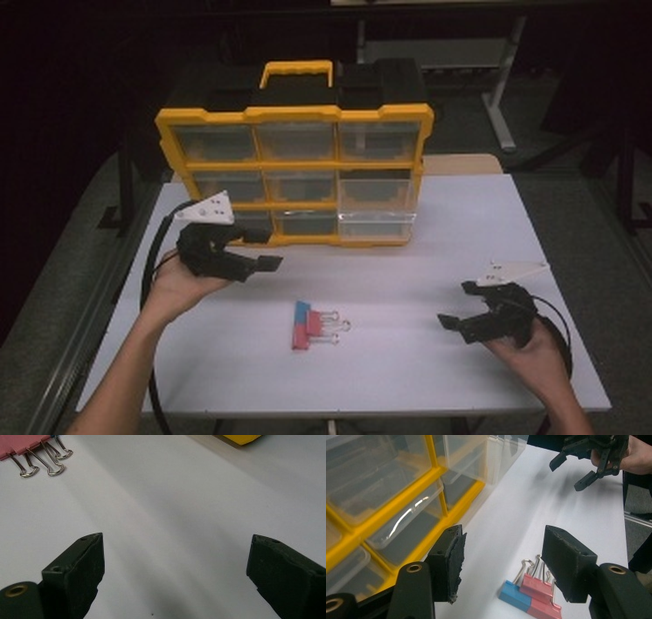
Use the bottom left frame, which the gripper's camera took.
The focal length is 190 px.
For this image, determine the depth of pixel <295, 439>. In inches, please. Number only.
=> 9
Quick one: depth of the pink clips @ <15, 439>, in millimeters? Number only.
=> 212
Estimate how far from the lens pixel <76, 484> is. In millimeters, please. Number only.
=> 195
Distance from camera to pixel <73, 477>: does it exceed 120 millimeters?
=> Yes.
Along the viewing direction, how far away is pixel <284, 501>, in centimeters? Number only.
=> 17
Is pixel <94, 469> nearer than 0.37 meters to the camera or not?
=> Yes.
